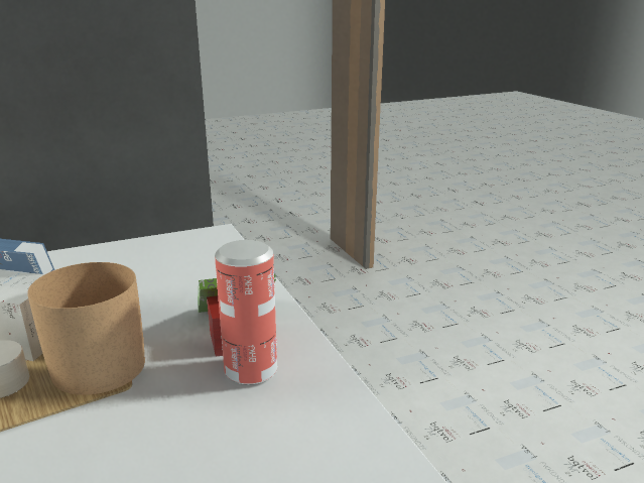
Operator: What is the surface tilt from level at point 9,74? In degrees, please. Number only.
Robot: 90
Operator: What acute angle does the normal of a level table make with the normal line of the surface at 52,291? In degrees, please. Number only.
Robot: 89
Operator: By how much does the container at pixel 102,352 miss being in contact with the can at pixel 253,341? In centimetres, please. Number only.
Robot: 8.0
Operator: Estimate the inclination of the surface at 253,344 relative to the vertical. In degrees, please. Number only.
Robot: 0
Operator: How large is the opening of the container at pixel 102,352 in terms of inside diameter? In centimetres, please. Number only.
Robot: 9.5
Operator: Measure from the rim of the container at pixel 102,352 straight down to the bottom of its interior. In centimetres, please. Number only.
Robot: 8.8
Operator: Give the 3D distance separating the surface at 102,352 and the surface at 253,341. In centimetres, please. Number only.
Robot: 13.9
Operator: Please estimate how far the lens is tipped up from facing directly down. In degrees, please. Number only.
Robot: 67
